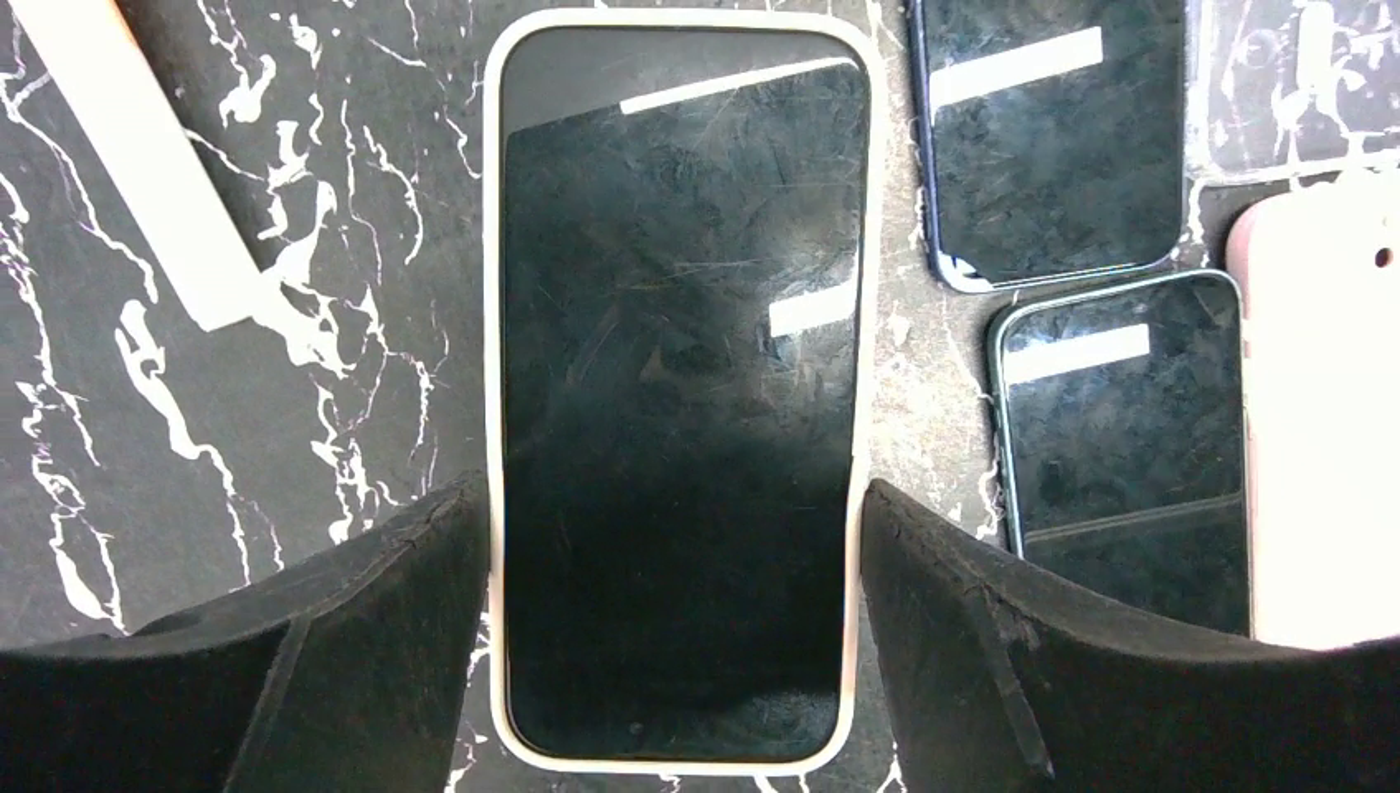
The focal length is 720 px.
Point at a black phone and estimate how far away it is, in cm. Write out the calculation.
Position in the image: (1115, 359)
Edges: (1001, 460), (1243, 451)
Span in pixels = √((1243 - 1001)² + (460 - 451)²) = 242 px
Real span ≈ 7.4 cm
Depth = focal length · real span / span in pixels = 720 · 7.4 / 242 = 22.0 cm
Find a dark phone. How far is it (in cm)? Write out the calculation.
Position in the image: (682, 180)
Edges: (500, 392), (853, 398)
Span in pixels = √((853 - 500)² + (398 - 392)²) = 353 px
Real span ≈ 6.9 cm
Depth = focal length · real span / span in pixels = 720 · 6.9 / 353 = 14.1 cm
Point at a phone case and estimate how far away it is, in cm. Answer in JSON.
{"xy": [1314, 240], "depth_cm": 20.4}
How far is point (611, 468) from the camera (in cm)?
14.1
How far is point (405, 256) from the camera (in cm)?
21.6
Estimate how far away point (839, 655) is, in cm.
14.3
